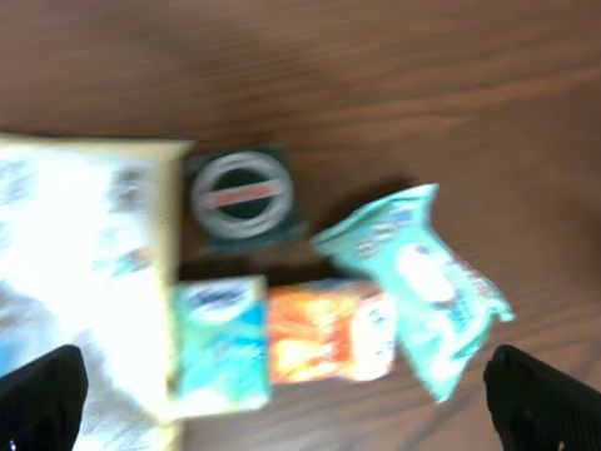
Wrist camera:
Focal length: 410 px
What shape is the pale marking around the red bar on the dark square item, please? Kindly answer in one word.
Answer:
Ring
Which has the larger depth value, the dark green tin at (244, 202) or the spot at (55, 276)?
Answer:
dark green tin
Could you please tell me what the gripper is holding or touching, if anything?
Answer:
The gripper doesn't appear to be holding or touching anything.
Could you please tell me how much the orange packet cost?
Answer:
I'm afraid I can't tell the orange packet's price from the photo.
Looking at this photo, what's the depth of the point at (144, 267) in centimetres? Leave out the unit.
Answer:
23.0
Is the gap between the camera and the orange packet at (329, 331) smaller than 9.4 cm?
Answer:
no
